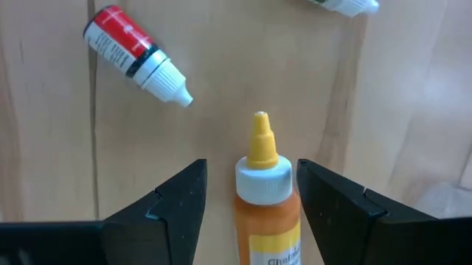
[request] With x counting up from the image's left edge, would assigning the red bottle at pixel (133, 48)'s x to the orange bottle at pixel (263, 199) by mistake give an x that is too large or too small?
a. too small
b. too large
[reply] a.
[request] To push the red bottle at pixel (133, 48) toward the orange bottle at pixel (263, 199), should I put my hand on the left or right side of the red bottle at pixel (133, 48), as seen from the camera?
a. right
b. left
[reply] b.
